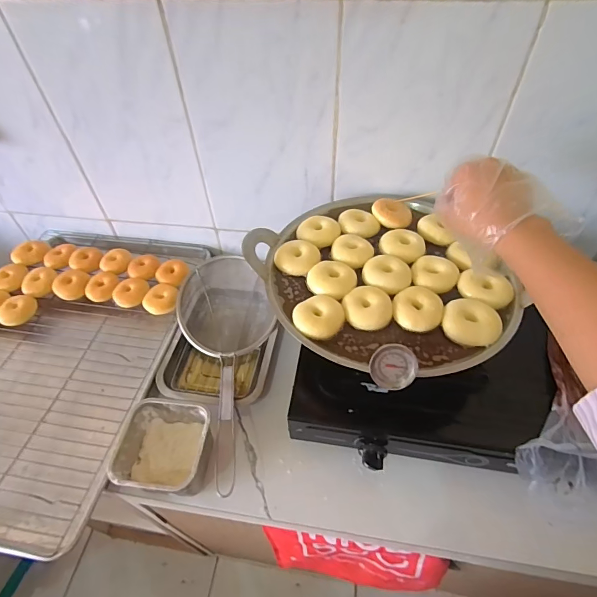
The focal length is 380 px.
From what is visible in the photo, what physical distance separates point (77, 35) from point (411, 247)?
595 mm

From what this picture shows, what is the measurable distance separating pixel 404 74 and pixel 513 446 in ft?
1.750

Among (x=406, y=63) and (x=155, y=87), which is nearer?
(x=406, y=63)

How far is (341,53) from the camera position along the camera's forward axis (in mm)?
534

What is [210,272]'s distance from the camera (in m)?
0.762

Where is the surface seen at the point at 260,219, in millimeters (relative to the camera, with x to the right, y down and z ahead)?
(-79, -165, 785)

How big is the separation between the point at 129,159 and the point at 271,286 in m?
0.409

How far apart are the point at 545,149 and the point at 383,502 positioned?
589 millimetres

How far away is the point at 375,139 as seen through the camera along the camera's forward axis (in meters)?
0.620

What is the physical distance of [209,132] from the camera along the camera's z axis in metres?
0.654

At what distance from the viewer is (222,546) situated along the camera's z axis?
1.093 metres

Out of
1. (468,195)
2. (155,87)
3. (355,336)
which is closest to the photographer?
(468,195)

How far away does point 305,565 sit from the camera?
2.263 ft

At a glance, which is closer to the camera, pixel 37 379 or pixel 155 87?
pixel 155 87

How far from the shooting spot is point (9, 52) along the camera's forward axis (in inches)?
23.34

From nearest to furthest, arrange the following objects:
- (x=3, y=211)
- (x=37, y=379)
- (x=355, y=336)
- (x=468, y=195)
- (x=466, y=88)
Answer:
(x=468, y=195) → (x=355, y=336) → (x=466, y=88) → (x=37, y=379) → (x=3, y=211)

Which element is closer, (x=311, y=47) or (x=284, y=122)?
(x=311, y=47)

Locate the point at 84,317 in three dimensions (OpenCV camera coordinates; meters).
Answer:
(-0.421, 0.038, 0.745)

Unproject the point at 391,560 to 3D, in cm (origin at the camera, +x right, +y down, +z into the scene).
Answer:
(15.0, 42.1, 60.9)

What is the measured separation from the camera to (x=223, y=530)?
110.7 centimetres

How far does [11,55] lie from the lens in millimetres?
595

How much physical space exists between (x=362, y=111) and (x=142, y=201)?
47.3cm

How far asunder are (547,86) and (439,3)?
19.2 centimetres
